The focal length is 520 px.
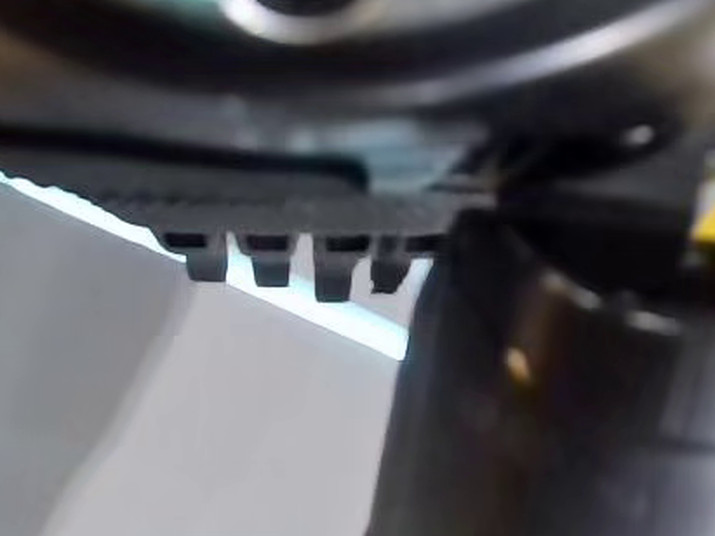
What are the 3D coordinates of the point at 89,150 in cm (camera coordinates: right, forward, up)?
(-2.9, 5.6, 1.3)

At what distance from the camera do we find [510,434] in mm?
51

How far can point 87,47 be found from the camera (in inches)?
1.92

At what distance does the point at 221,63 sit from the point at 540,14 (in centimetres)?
2.8

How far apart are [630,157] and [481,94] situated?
0.02 meters

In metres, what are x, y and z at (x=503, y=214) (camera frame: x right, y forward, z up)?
(0.016, 0.060, 0.006)

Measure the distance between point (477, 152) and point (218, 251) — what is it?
0.189ft

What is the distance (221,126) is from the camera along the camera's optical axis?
54mm

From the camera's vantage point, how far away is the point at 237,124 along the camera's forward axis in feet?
0.18

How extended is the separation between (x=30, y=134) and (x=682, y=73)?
64mm

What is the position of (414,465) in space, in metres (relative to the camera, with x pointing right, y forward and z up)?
(0.007, 0.060, -0.023)

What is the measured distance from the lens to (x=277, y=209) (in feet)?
0.22

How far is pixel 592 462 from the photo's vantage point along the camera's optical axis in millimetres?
48

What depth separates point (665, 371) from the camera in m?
0.05

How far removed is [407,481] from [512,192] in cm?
3.5

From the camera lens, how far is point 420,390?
0.06m

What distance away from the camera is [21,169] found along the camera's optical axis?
5.8cm
